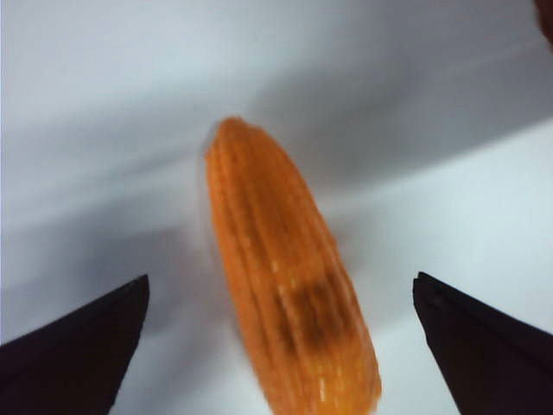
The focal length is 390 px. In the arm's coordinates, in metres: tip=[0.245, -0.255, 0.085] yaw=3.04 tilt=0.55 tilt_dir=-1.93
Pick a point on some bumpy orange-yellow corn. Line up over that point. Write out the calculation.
Bumpy orange-yellow corn: at (308, 343)
Going straight down, the gripper lands at: (279, 286)
Gap right in the image ≈ 0.011 m
Gap up in the image ≈ -0.020 m
Image right, in the arm's axes = (cos(yaw), sin(yaw)) = (cos(3.04), sin(3.04)) = (-0.995, 0.101)
Image up, in the arm's axes = (-sin(yaw), cos(yaw)) = (-0.101, -0.995)
Move = gap right * image right + gap up * image up = 0.011 * (-0.995, 0.101) + (-0.020) * (-0.101, -0.995) = (-0.009, 0.021) m
Target = tip + move = (0.245, -0.255) + (-0.009, 0.021) = (0.236, -0.234) m
Distance to move = sqrt((-0.009)^2 + 0.021^2) = 0.023 m
Lined up before the move (within 0.02 m)? 0.023 >= 0.02, so no
